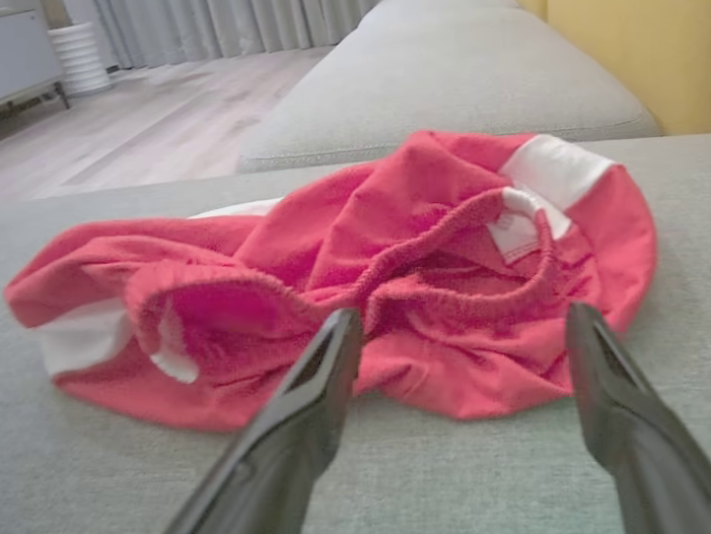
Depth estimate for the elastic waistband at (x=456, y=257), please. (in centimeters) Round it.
24 centimeters
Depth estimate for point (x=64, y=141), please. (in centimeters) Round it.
241 centimeters
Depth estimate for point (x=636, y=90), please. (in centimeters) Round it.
69 centimeters
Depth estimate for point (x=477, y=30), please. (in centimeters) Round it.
104 centimeters
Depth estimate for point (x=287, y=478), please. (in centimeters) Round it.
8 centimeters
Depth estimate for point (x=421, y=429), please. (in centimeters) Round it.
19 centimeters
